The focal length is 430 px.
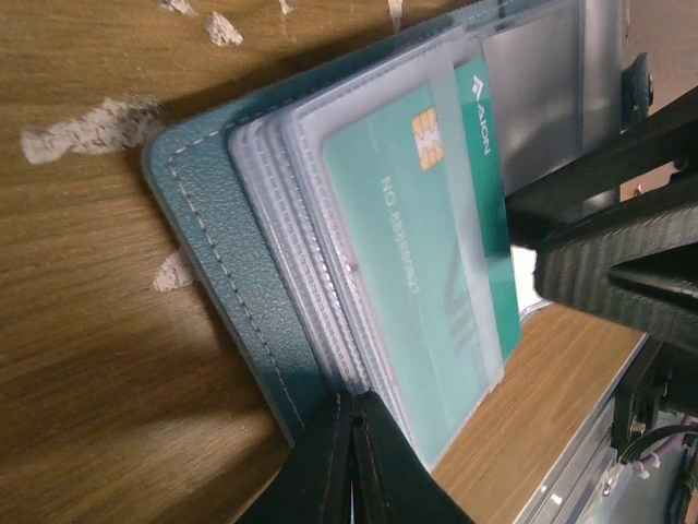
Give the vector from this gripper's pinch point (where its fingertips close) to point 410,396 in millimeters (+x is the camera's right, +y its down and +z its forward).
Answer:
(14, -4, 3)

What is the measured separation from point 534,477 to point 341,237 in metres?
0.197

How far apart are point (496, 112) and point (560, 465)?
0.210 metres

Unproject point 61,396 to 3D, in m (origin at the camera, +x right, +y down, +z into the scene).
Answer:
(-0.042, 0.019, 0.062)

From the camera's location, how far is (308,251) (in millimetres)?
76

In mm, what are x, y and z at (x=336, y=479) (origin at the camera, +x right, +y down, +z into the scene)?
(-2, 31, 63)

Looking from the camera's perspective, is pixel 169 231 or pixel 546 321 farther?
pixel 546 321

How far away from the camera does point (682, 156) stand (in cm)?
11.6

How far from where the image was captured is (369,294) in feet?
0.274

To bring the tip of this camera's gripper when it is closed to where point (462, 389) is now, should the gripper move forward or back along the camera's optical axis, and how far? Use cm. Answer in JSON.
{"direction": "forward", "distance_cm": 1.8}

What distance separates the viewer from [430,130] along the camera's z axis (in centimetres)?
8.8

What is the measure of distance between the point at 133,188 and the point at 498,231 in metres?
0.088

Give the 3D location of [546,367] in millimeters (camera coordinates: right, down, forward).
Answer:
(92, 47, 197)

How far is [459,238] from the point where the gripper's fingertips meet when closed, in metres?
0.049

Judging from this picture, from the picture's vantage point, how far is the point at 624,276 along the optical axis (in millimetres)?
99

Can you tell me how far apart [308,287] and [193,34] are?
0.045 m

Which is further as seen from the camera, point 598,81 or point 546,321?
point 546,321

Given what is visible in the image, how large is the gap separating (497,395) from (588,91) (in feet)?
0.366

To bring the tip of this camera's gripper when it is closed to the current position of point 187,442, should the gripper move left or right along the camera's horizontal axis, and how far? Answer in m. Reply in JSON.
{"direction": "left", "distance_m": 0.030}

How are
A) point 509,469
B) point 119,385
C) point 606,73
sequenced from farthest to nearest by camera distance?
point 509,469, point 606,73, point 119,385

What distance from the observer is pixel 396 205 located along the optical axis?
0.085 m

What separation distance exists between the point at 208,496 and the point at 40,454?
32 mm

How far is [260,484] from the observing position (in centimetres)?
9.0

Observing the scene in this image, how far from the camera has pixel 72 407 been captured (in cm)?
6.3

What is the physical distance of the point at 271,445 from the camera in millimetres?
90

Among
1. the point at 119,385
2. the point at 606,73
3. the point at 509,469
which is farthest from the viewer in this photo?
the point at 509,469

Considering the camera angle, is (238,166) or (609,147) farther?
(609,147)
